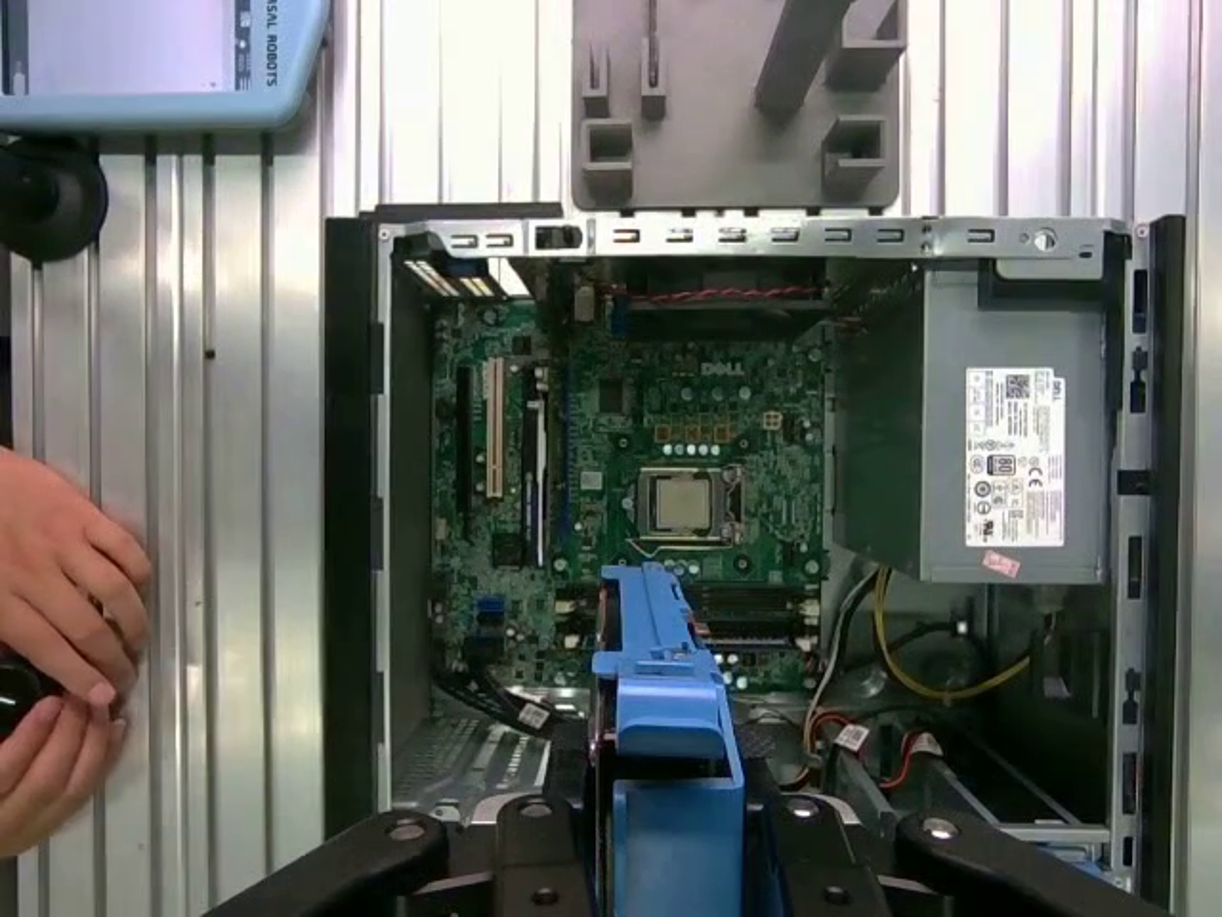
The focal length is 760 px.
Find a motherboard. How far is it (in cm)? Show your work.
Pixel: (596, 444)
Edges: (434, 486), (821, 491)
Apparent size = sqrt((821 - 434)^2 + (491 - 486)^2) = 387 px
True size ≈ 24.4 cm
Distance from the camera = focal length * true size / apparent size = 760 * 24.4 / 387 = 47.9 cm
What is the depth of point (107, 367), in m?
0.51
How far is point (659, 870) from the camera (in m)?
0.13
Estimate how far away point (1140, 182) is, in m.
0.47
